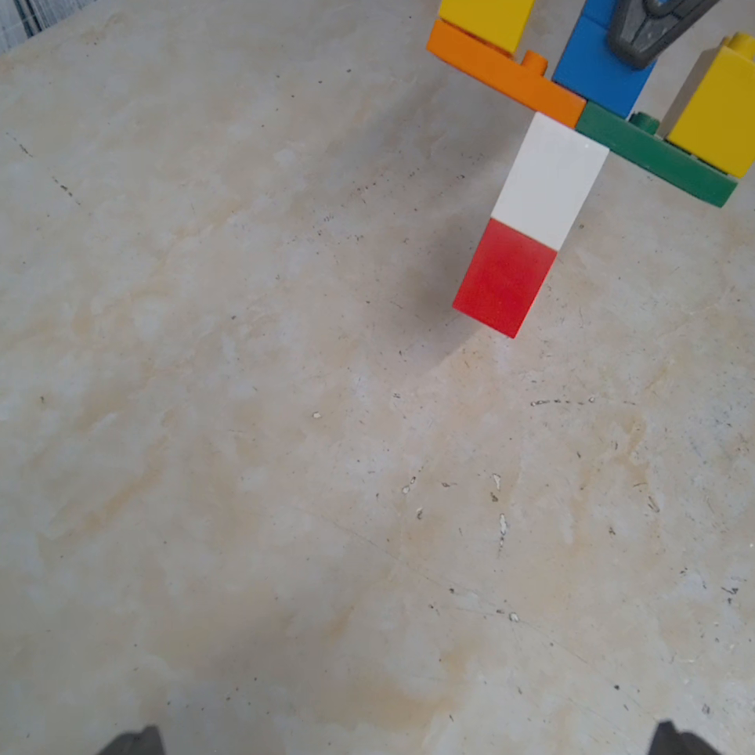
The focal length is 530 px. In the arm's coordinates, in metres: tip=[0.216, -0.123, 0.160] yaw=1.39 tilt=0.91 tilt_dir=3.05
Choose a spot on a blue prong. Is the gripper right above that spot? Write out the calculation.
Blue prong: pixel (596, 76)
Spot straight below the gripper: (425, 719)
Offset right in the image ≈ 0.069 m
Offset up in the image ≈ 0.182 m
Image right, in the arm's axes = (cos(yaw), sin(yaw)) = (cos(1.39), sin(1.39)) = (0.180, 0.984)
Image up, in the arm's axes = (-sin(yaw), cos(yaw)) = (-0.984, 0.180)
Move = offset right * image right + offset up * image up = 0.069 * (0.180, 0.984) + 0.182 * (-0.984, 0.180) = (-0.167, 0.101) m
Goal = tip + move = (0.216, -0.123) + (-0.167, 0.101) = (0.049, -0.022) m
Length of the move = sqrt((-0.167)^2 + 0.101^2) = 0.195 m
Lined up (within 0.02 m)? 0.195 >= 0.02, so no
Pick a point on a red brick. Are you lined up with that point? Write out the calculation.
Red brick: pixel (502, 279)
Spot straight below the gripper: (425, 719)
Offset right in the image ≈ 0.044 m
Offset up in the image ≈ 0.171 m
Image right, in the arm's axes = (cos(yaw), sin(yaw)) = (cos(1.39), sin(1.39)) = (0.180, 0.984)
Image up, in the arm's axes = (-sin(yaw), cos(yaw)) = (-0.984, 0.180)
Move = offset right * image right + offset up * image up = 0.044 * (0.180, 0.984) + 0.171 * (-0.984, 0.180) = (-0.160, 0.074) m
Goal = tip + move = (0.216, -0.123) + (-0.160, 0.074) = (0.056, -0.049) m
Length of the move = sqrt((-0.160)^2 + 0.074^2) = 0.176 m
Lined up (within 0.02 m)? 0.176 >= 0.02, so no
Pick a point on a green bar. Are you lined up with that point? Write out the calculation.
Green bar: pixel (661, 160)
Spot straight below the gripper: (425, 719)
Offset right in the image ≈ 0.093 m
Offset up in the image ≈ 0.165 m
Image right, in the arm's axes = (cos(yaw), sin(yaw)) = (cos(1.39), sin(1.39)) = (0.180, 0.984)
Image up, in the arm's axes = (-sin(yaw), cos(yaw)) = (-0.984, 0.180)
Move = offset right * image right + offset up * image up = 0.093 * (0.180, 0.984) + 0.165 * (-0.984, 0.180) = (-0.146, 0.121) m
Goal = tip + move = (0.216, -0.123) + (-0.146, 0.121) = (0.070, -0.002) m
Length of the move = sqrt((-0.146)^2 + 0.121^2) = 0.190 m
Lined up (within 0.02 m)? 0.190 >= 0.02, so no
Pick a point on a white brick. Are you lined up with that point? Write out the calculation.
White brick: pixel (551, 180)
Spot straight below the gripper: (425, 719)
Offset right in the image ≈ 0.062 m
Offset up in the image ≈ 0.185 m
Image right, in the arm's axes = (cos(yaw), sin(yaw)) = (cos(1.39), sin(1.39)) = (0.180, 0.984)
Image up, in the arm's axes = (-sin(yaw), cos(yaw)) = (-0.984, 0.180)
Move = offset right * image right + offset up * image up = 0.062 * (0.180, 0.984) + 0.185 * (-0.984, 0.180) = (-0.171, 0.094) m
Goal = tip + move = (0.216, -0.123) + (-0.171, 0.094) = (0.045, -0.029) m
Length of the move = sqrt((-0.171)^2 + 0.094^2) = 0.195 m
Lined up (within 0.02 m)? 0.195 >= 0.02, so no
